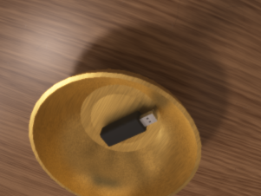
- The bowl at [127, 162] is how far from the camera?
- approximately 248 millimetres
- Which is the more faraway one, the spot at pixel [221, 188] or the spot at pixel [51, 118]?
- the spot at pixel [221, 188]
- In terms of distance from the camera, by what margin does the spot at pixel [259, 193] exceed the plug at [127, 126]?
- approximately 49 millimetres
- From this vantage point, how far off is the spot at pixel [46, 69]?
- approximately 221 millimetres
- Next, the distance between the spot at pixel [259, 193] and the plug at [127, 126].
- approximately 169 millimetres
